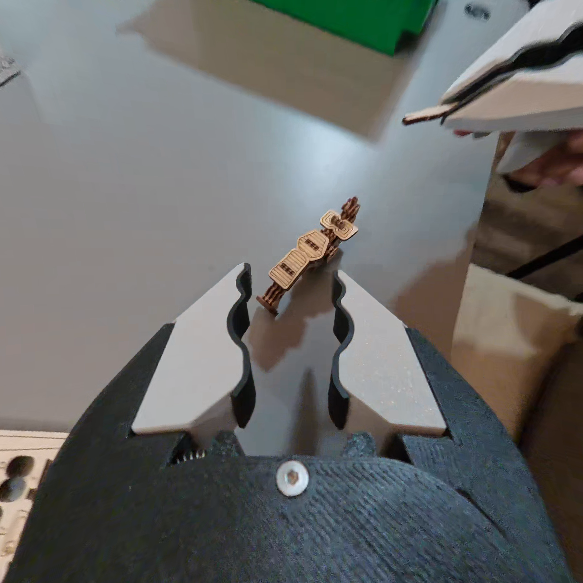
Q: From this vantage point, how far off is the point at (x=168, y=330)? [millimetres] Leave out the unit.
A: 91
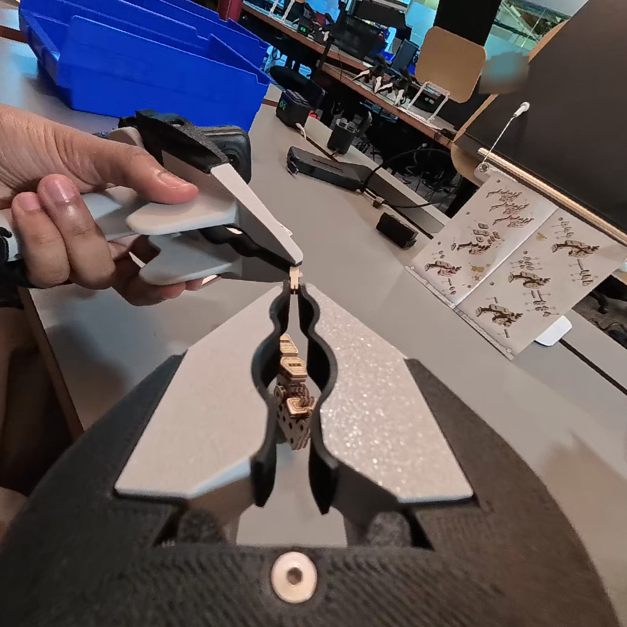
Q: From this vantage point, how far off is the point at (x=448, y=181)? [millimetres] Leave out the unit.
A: 2081
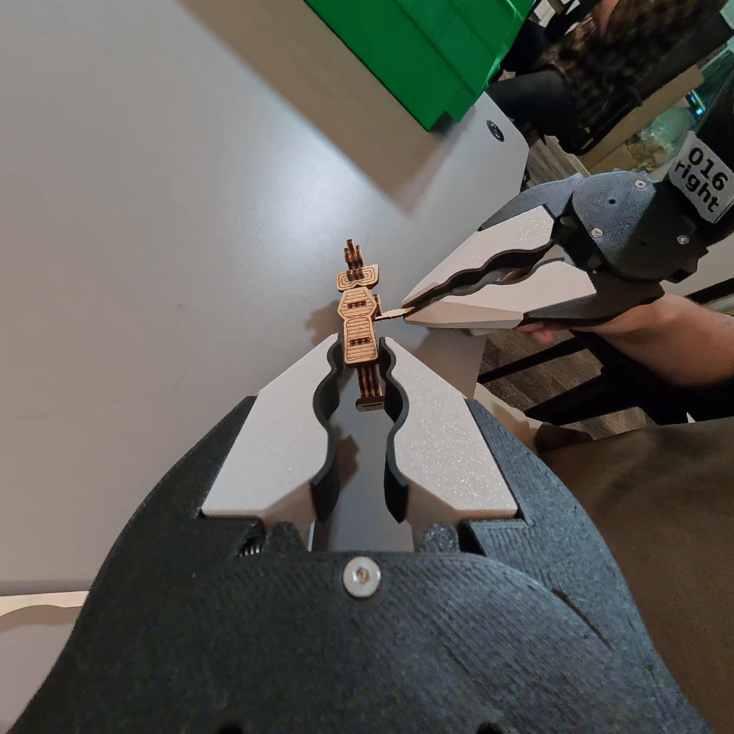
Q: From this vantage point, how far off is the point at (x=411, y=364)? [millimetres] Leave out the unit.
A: 110
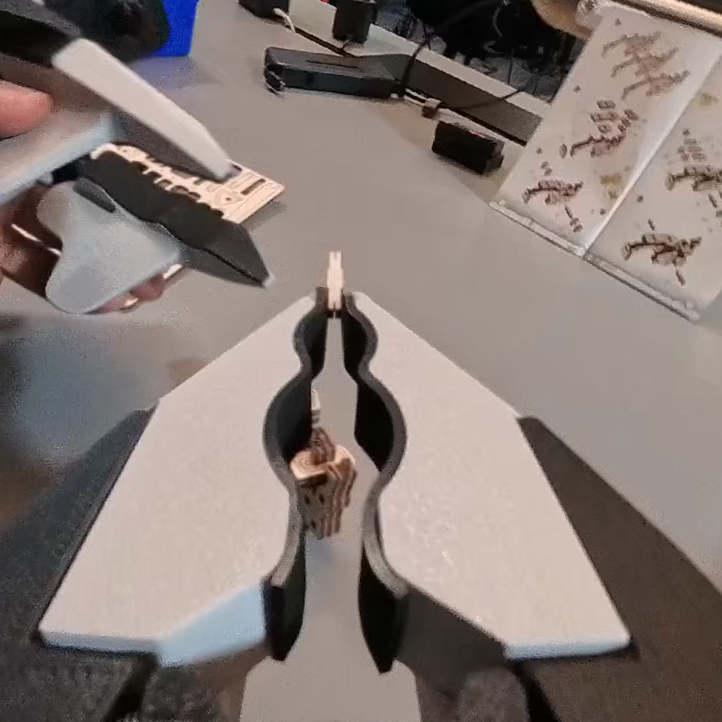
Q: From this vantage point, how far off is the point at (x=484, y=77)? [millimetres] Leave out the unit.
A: 801
